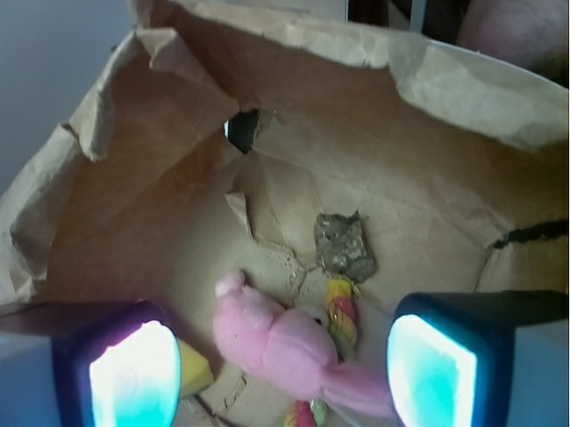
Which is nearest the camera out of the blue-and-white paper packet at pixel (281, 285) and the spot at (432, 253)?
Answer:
no blue-and-white paper packet in this image
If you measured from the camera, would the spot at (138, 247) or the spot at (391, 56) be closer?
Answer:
the spot at (391, 56)
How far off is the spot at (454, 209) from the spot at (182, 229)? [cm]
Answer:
16.6 centimeters
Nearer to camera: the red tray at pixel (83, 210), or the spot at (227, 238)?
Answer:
not found
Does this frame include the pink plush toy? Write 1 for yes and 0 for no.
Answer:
1
